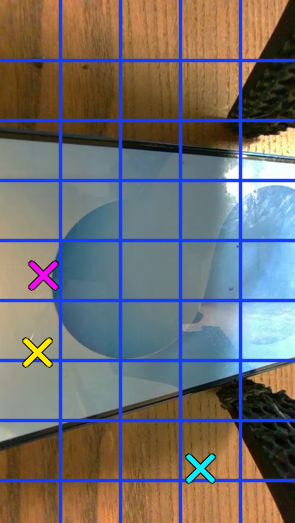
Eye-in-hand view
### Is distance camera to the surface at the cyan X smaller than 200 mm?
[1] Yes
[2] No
1

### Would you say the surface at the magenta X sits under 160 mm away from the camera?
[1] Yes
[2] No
1

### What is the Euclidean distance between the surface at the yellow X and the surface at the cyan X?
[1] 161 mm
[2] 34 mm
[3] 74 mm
3

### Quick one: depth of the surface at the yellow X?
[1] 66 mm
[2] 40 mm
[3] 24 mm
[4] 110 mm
1

